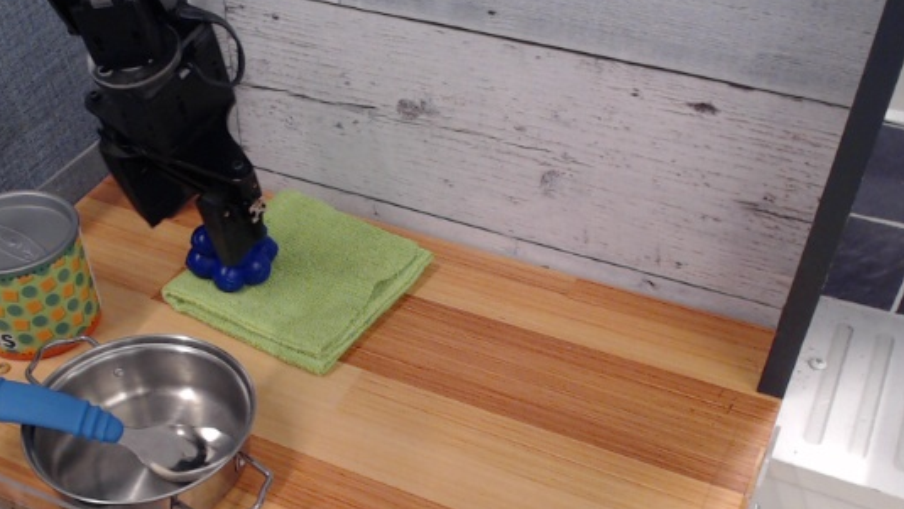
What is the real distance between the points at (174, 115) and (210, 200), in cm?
3.9
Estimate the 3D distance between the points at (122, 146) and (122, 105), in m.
0.046
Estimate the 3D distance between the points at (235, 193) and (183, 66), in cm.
5.9
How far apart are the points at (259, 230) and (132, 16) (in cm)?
12.9
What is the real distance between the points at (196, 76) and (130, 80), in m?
0.036
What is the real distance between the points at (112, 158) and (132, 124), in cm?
3.9
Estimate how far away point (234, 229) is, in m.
0.479
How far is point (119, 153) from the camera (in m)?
0.491
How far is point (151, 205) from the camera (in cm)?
52.4
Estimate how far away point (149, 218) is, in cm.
52.7
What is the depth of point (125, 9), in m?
0.401
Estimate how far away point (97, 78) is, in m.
0.425
